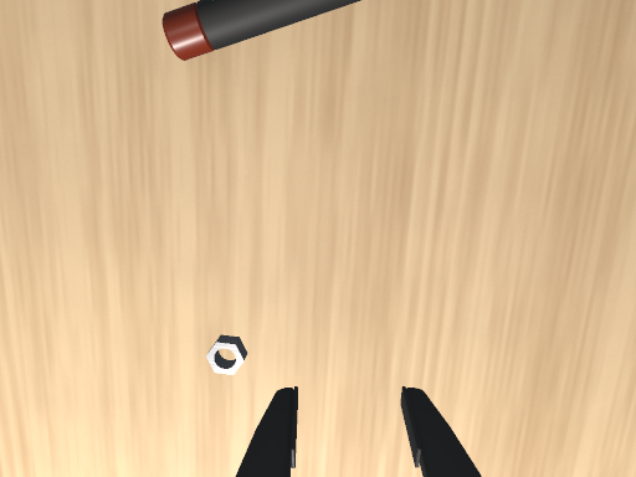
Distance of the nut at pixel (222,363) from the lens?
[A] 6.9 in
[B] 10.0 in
[A] 6.9 in

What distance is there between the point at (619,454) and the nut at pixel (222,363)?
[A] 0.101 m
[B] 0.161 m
[B] 0.161 m

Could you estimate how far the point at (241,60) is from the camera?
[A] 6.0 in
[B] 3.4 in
[A] 6.0 in

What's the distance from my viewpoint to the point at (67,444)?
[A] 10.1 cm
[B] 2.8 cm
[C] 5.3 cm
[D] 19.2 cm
[D] 19.2 cm

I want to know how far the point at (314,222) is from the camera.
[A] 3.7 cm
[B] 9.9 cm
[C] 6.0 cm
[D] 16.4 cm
[D] 16.4 cm

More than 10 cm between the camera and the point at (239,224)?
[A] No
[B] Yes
[B] Yes

